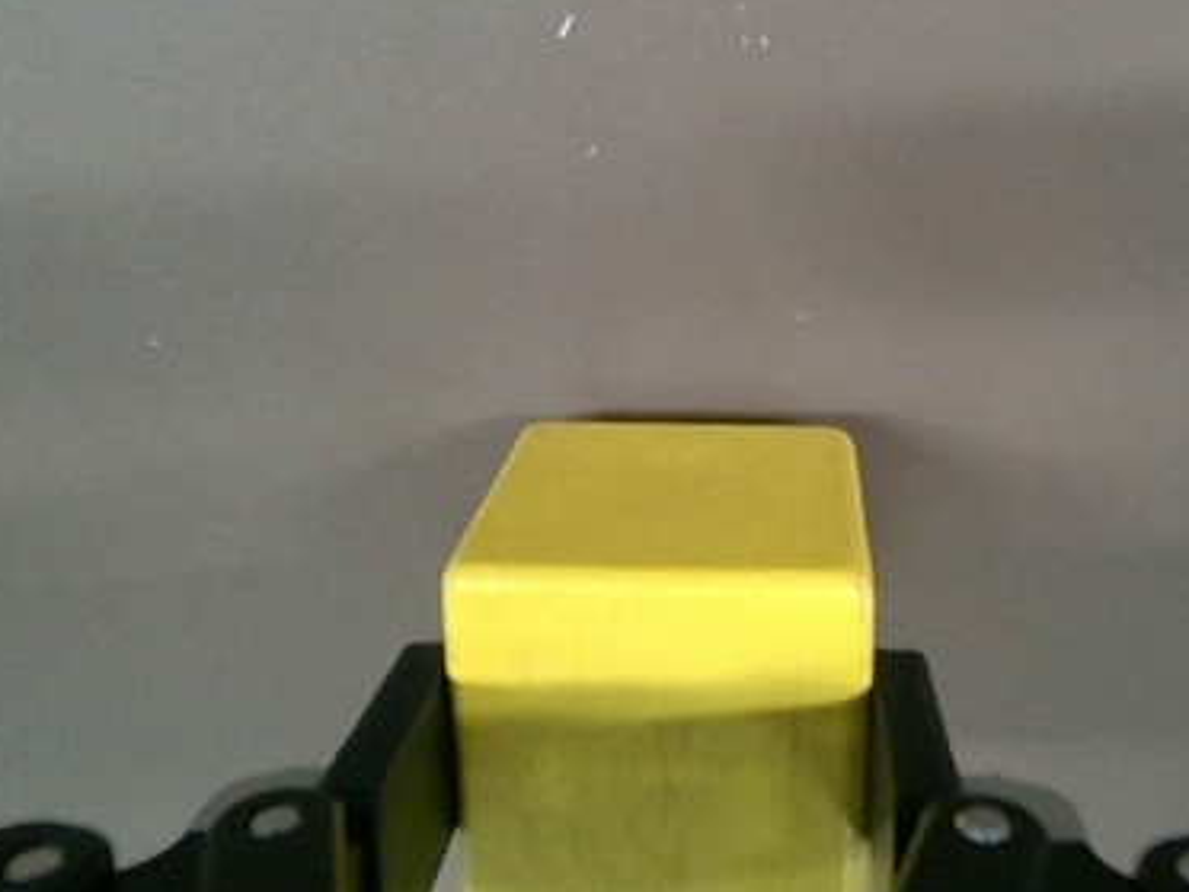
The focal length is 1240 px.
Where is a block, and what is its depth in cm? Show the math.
Position in the image: (663, 666)
Endpoints: (449, 682), (874, 682)
Apparent size = 874 - 449 = 425 px
Actual size ≈ 4.9 cm
Depth = focal length * actual size / apparent size = 1240 * 4.9 / 425 = 14.3 cm
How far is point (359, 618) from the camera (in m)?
0.21
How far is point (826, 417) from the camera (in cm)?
19.6
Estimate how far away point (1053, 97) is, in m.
0.18
